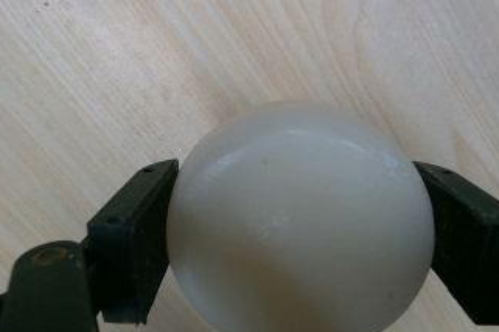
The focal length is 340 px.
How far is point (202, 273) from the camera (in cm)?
7.9
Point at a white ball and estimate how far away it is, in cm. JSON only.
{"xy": [302, 219], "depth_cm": 7.4}
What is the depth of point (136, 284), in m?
0.068
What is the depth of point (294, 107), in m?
0.078
